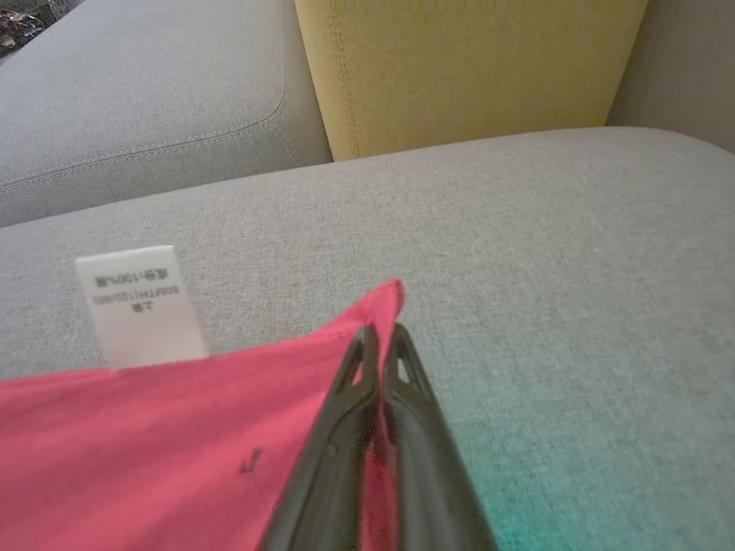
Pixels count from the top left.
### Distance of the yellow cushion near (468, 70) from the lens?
34.2 cm

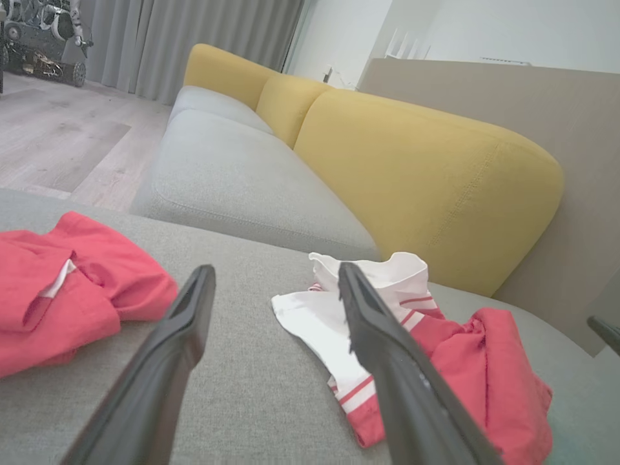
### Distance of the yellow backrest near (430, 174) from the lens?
76.6 cm

